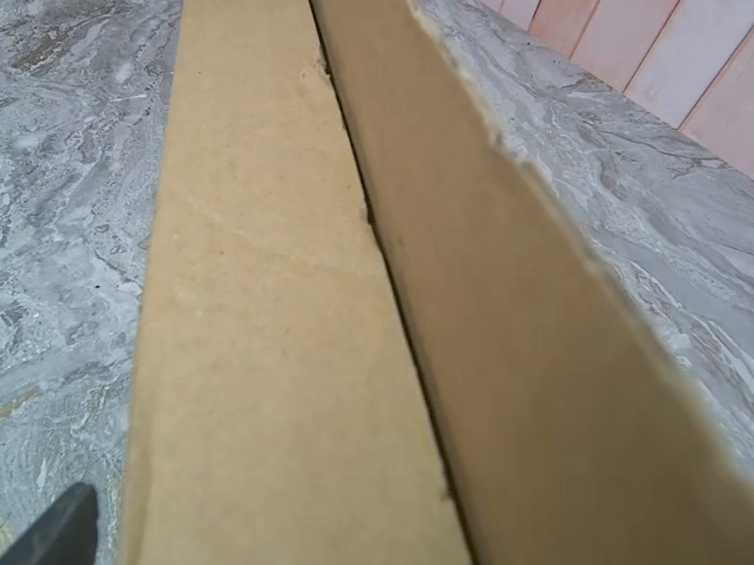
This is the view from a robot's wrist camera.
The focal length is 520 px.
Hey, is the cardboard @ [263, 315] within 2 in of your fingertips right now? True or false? true
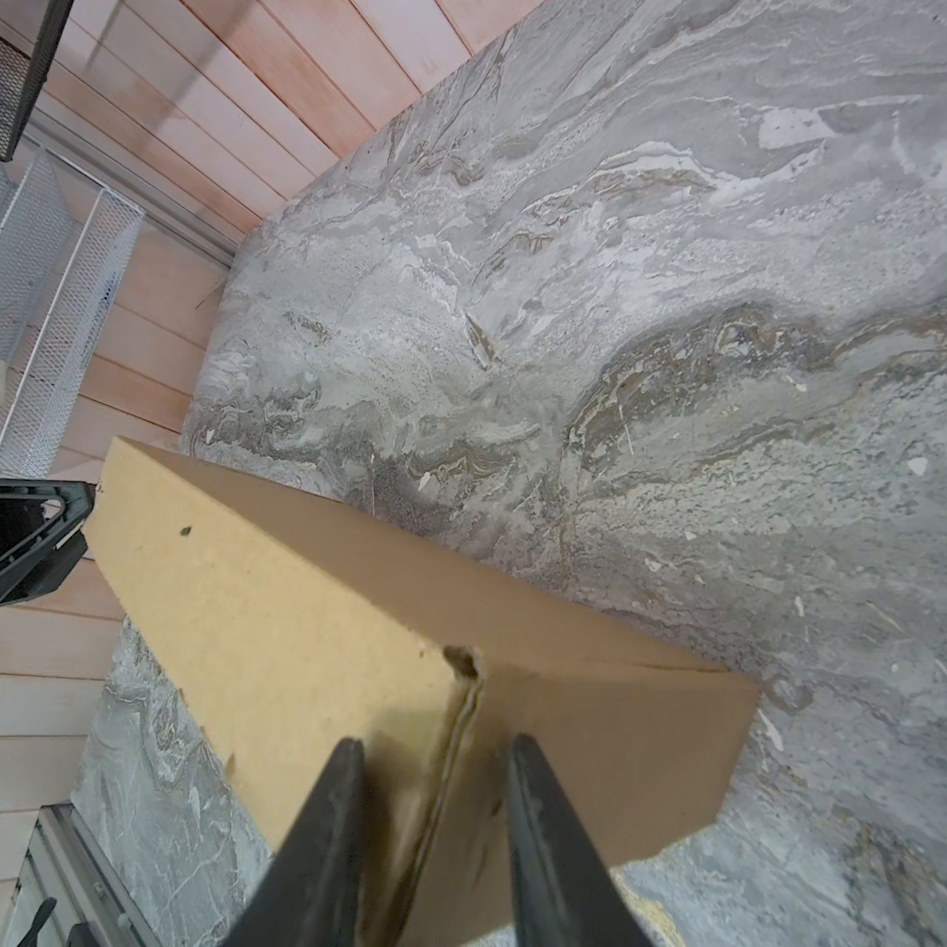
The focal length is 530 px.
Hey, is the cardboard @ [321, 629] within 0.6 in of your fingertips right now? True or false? false
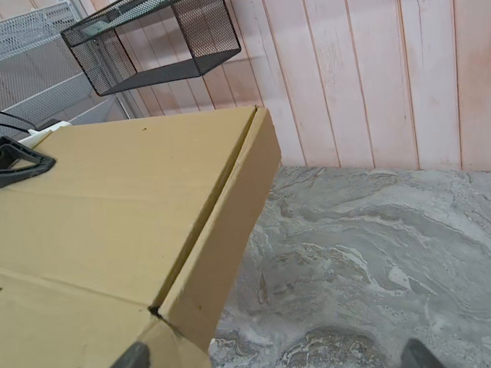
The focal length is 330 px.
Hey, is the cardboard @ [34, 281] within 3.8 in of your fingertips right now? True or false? false
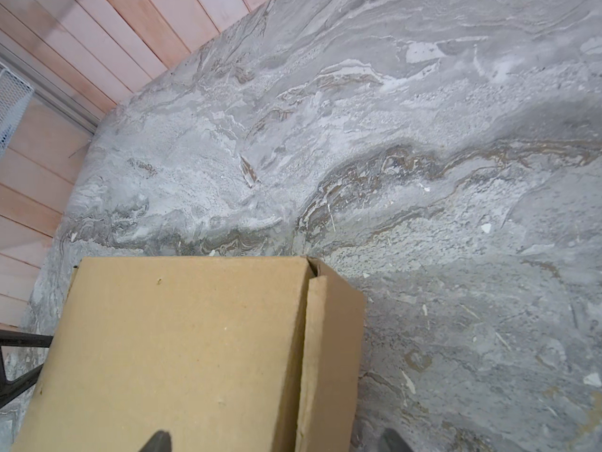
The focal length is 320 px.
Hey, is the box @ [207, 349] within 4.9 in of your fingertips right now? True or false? true
